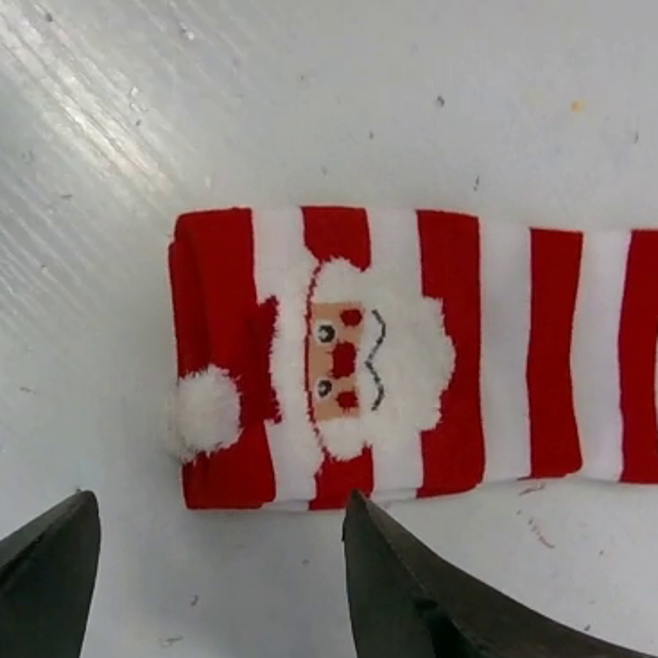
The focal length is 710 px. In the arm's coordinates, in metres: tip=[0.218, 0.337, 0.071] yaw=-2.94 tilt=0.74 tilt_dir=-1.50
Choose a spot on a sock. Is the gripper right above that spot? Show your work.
Sock: pixel (382, 354)
Going straight down, the gripper lands at: (207, 474)
Offset right in the image ~ 0.051 m
Offset up in the image ~ 0.031 m
Image right, in the arm's axes = (cos(yaw), sin(yaw)) = (cos(-2.94), sin(-2.94)) = (-0.980, -0.200)
Image up, in the arm's axes = (-sin(yaw), cos(yaw)) = (0.200, -0.980)
Move = offset right * image right + offset up * image up = 0.051 * (-0.980, -0.200) + 0.031 * (0.200, -0.980) = (-0.044, -0.041) m
Goal = tip + move = (0.218, 0.337) + (-0.044, -0.041) = (0.174, 0.296) m
Length of the move = sqrt((-0.044)**2 + (-0.041)**2) = 0.060 m
Lined up (within 0.02 m)? 0.060 >= 0.02, so no
